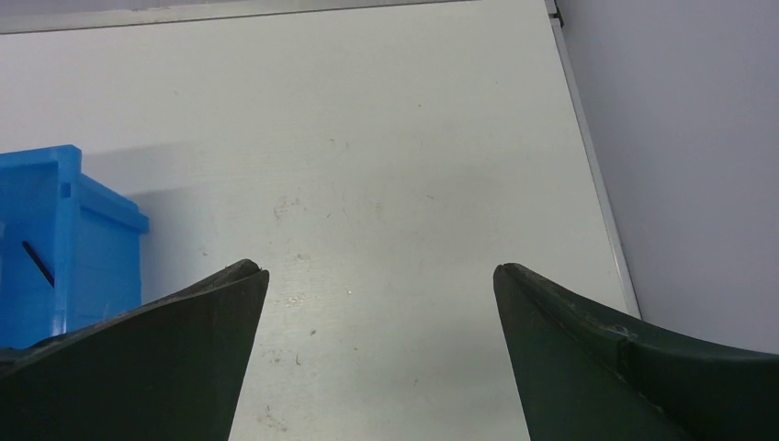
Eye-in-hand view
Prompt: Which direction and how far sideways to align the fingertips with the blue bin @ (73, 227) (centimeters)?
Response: left by 22

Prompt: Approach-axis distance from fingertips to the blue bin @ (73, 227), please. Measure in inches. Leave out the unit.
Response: 4

